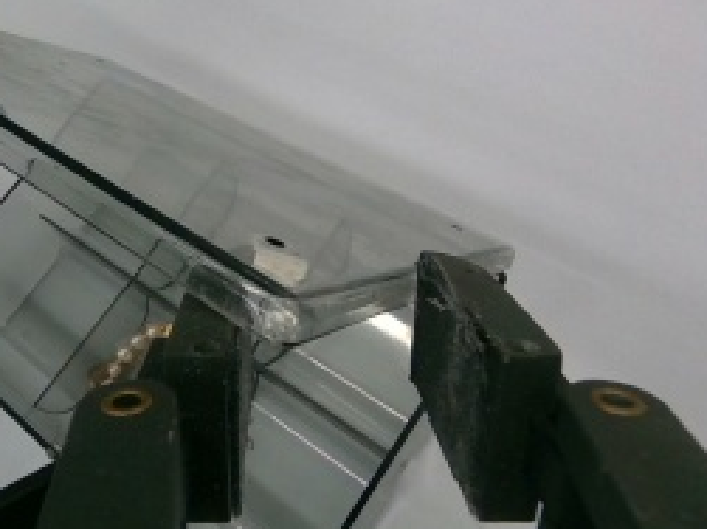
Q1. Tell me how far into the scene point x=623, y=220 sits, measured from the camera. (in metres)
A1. about 0.232 m

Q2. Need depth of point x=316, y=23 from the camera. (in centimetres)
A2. about 30.0 cm

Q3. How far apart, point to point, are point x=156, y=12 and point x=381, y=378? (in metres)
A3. about 0.240 m

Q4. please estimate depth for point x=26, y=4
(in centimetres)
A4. about 35.5 cm

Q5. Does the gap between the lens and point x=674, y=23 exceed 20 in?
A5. no

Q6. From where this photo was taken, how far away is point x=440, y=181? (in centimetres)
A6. about 25.1 cm

